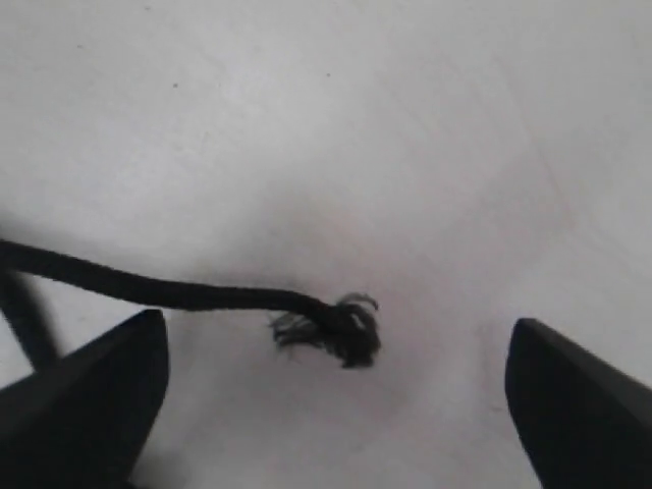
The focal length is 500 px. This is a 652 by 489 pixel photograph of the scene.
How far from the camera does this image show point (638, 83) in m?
0.148

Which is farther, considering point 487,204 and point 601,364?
point 487,204

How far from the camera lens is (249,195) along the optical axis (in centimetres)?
13.6

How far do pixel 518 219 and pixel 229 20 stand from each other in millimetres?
97

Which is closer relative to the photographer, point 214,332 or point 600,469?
point 600,469

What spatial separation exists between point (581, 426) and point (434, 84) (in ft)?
0.301

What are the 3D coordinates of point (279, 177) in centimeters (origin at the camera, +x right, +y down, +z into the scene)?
(-1.2, -1.3, 13.7)

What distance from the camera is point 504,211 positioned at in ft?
0.477

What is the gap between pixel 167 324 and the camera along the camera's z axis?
5.33 inches

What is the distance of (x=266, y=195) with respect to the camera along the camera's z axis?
137 mm

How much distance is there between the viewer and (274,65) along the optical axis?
135 millimetres

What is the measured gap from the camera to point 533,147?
5.71 inches

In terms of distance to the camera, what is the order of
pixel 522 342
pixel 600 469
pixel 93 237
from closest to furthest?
pixel 600 469, pixel 522 342, pixel 93 237

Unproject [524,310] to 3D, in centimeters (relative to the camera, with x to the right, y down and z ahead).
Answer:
(5.8, 2.5, 14.8)

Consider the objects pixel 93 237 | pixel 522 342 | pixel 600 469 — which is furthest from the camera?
pixel 93 237

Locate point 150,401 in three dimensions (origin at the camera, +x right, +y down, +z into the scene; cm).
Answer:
(-3.8, 3.8, 11.0)

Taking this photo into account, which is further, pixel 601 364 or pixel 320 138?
pixel 320 138

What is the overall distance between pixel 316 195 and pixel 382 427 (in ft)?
0.227

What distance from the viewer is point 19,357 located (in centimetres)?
13.1

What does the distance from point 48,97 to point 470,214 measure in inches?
4.58

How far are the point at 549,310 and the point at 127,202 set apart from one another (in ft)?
0.403

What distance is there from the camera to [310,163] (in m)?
0.138

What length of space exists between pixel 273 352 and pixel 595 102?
4.60 inches
